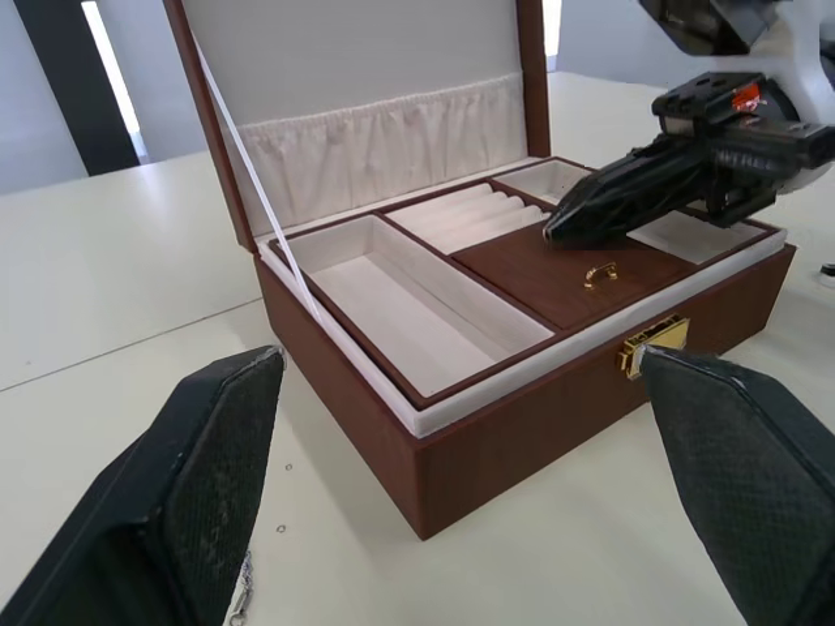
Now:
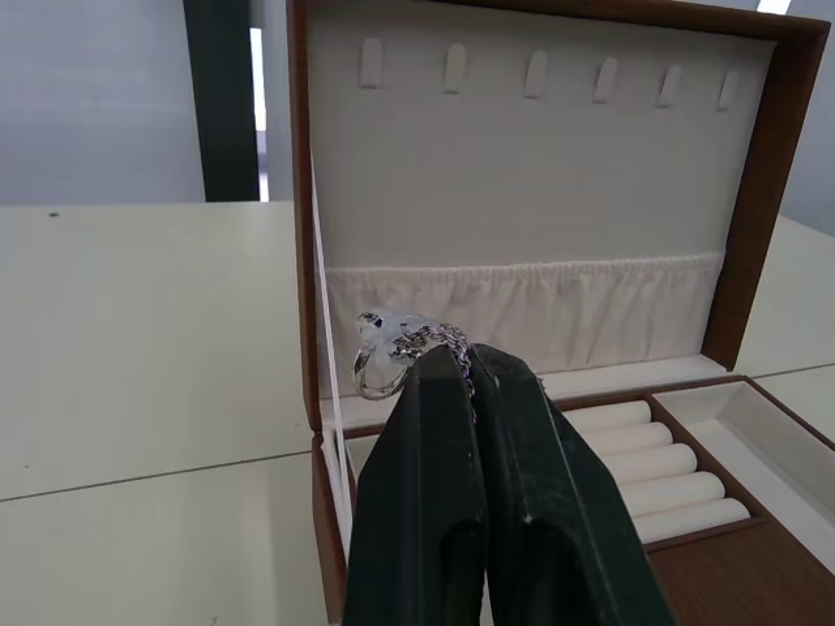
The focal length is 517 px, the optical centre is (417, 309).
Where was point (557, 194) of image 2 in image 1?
[383, 44]
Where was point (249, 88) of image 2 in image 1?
[97, 65]
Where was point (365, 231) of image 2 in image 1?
[248, 94]
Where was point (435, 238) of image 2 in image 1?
[301, 92]
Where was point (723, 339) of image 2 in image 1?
[538, 140]
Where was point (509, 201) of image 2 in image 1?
[348, 55]
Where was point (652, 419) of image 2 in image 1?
[493, 191]
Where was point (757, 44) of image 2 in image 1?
out of view
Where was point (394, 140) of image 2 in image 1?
[249, 17]
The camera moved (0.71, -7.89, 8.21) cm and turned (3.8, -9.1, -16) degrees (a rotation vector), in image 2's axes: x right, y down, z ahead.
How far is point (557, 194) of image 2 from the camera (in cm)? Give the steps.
Match in image 1: (383, 44)
Lens distortion: small
With the camera's turn undone = (383, 44) rotated by (-3.8, 9.1, 16) degrees = (533, 95)
Shift in y = 95 - 194 = -99 px
Pixels from centre = 95 - 309 = -214 px
Depth = (focal length * move down - pixels from centre * move ahead) / shift = (517 * (-7.89) - (-214) * 8.21) / (-99) = (-4079.13 - (-1756.94)) / (-99) = -2322.19 / (-99) = 23.5 cm
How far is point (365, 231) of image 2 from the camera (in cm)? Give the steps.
Match in image 1: (248, 94)
Lens distortion: small
With the camera's turn undone = (248, 94) rotated by (-3.8, 9.1, 16) degrees = (394, 114)
Shift in y = 114 - 231 = -117 px
Pixels from centre = 114 - 309 = -195 px
Depth = (focal length * move down - pixels from centre * move ahead) / shift = (517 * (-7.89) - (-195) * 8.21) / (-117) = (-4079.13 - (-1600.95)) / (-117) = -2478.18 / (-117) = 21.2 cm
